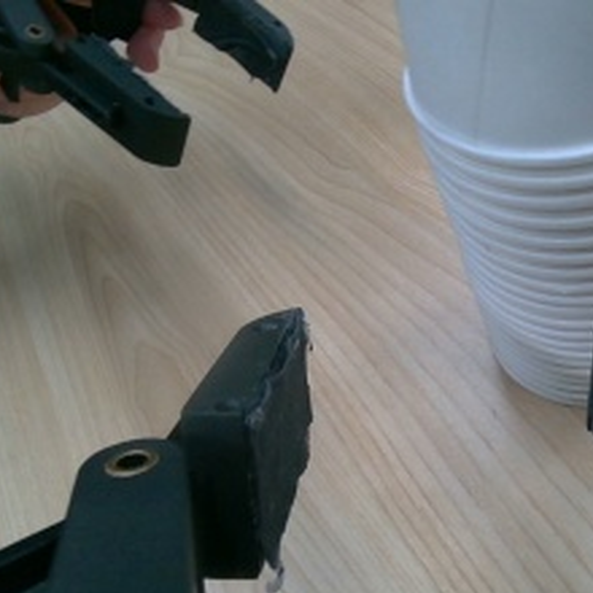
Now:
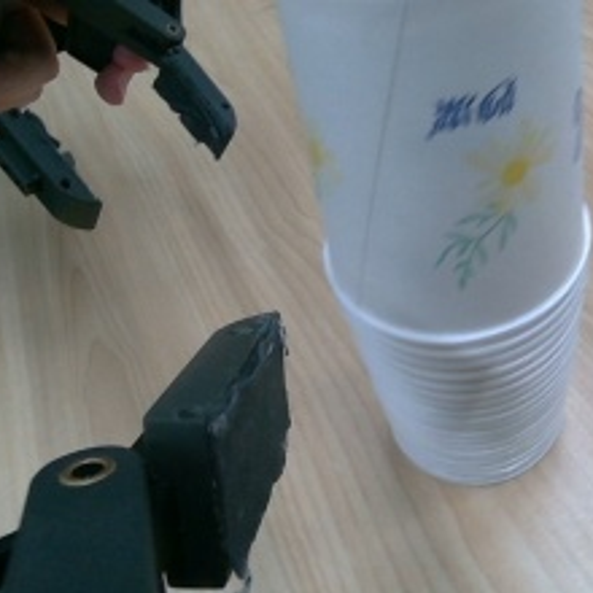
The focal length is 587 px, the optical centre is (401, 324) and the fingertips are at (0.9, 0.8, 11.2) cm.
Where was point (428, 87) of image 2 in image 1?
out of view
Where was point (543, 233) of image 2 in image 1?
out of view
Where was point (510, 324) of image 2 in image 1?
out of view
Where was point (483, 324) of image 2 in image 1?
out of view
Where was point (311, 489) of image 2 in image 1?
[418, 447]
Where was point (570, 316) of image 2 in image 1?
out of view
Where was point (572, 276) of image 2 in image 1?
out of view
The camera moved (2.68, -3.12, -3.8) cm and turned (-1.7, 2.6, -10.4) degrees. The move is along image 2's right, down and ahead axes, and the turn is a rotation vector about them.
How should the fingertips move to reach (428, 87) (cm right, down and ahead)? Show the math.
Match in image 1: out of view, so can't triangulate
Depth ≈ 9.8 cm
Right of the camera = (x − centre x) × depth / focal length = (428 − 401) × 9.8 / 587 = 0.5 cm
Down from the camera = (y − centre y) × depth / focal length = (87 − 324) × 9.8 / 587 = -4.0 cm
Offset = (right, down, depth) − fingertips = (0.5, -4.0, 9.8) − (0.9, 0.8, 11.2) = (-0.4, -4.8, -1.4) cm
Would the fingertips close on that exact spot? no
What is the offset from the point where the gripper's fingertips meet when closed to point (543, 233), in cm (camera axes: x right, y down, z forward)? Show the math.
Match in image 1: out of view, so can't triangulate
Depth ≈ 12.9 cm
Right of the camera = (x − centre x) × depth / focal length = (543 − 401) × 12.9 / 587 = 3.1 cm
Down from the camera = (y − centre y) × depth / focal length = (233 − 324) × 12.9 / 587 = -2.0 cm
Offset = (right, down, depth) − fingertips = (3.1, -2.0, 12.9) − (0.9, 0.8, 11.2) = (2.2, -2.8, 1.7) cm
Would the fingertips close on that exact spot? no
